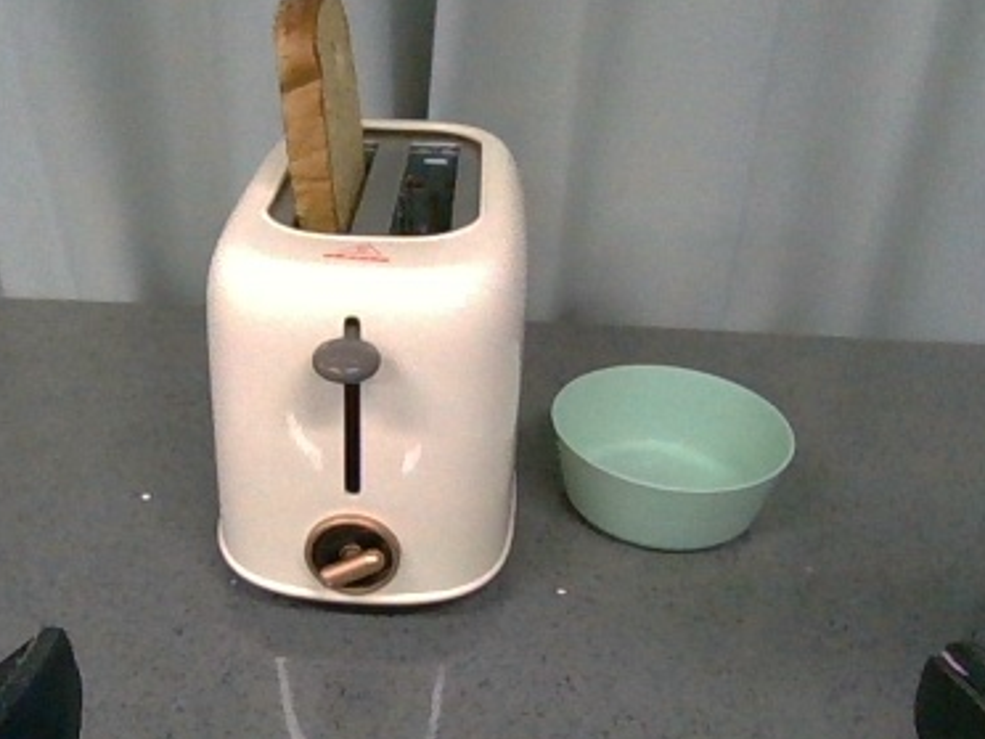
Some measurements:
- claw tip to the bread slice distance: 36.8 centimeters
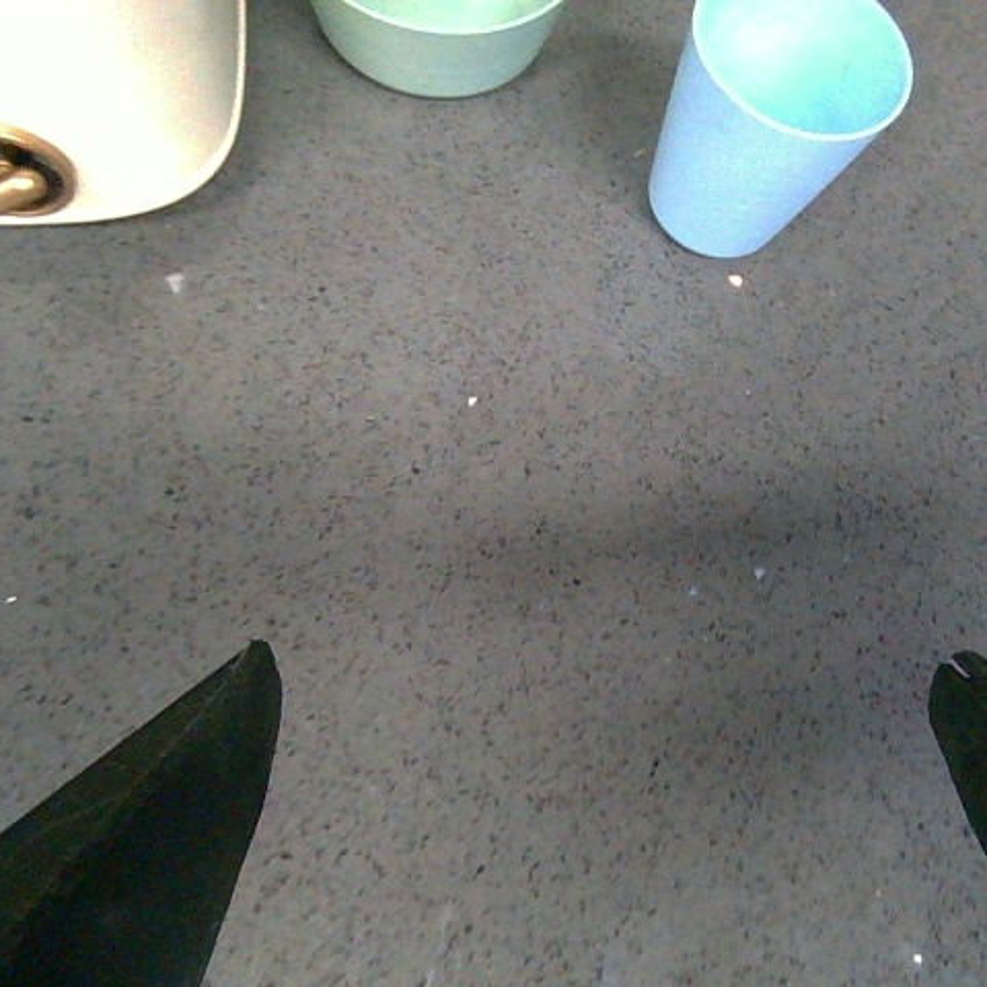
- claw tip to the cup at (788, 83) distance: 28.9 centimeters
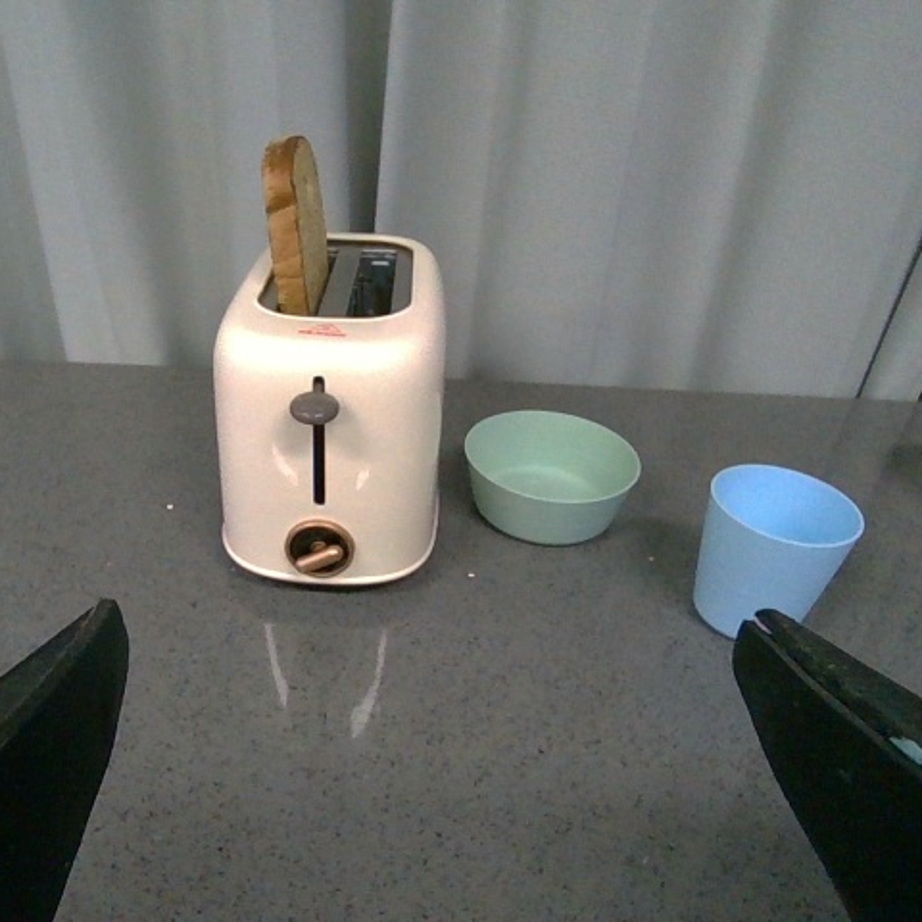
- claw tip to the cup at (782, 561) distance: 36.5 centimeters
